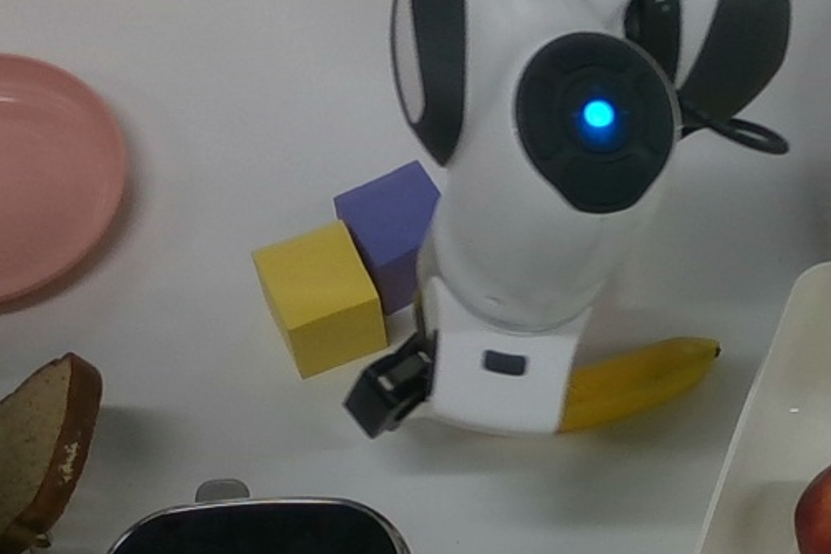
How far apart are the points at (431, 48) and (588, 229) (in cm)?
10.9
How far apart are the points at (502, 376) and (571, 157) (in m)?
0.151
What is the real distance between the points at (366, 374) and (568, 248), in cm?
21.5
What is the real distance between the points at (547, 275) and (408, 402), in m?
0.226
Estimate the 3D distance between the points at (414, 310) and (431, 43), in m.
0.181
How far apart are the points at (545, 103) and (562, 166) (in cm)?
2.5
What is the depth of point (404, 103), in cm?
66.5
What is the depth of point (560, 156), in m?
0.580
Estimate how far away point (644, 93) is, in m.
0.592
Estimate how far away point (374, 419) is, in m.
0.819
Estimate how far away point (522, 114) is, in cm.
57.8
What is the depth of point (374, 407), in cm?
81.1
